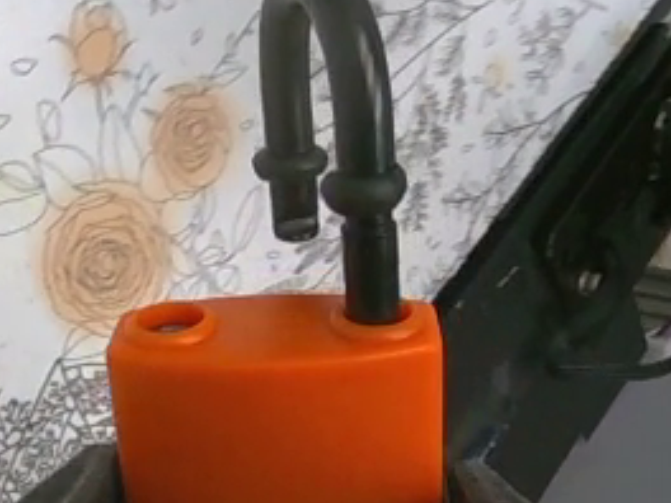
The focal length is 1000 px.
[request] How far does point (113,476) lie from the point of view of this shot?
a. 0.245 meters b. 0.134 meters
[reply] b. 0.134 meters
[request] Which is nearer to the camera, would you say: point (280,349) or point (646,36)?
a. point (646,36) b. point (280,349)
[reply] b. point (280,349)
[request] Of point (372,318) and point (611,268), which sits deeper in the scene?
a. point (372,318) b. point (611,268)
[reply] b. point (611,268)
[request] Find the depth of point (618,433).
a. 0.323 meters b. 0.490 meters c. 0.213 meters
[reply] b. 0.490 meters
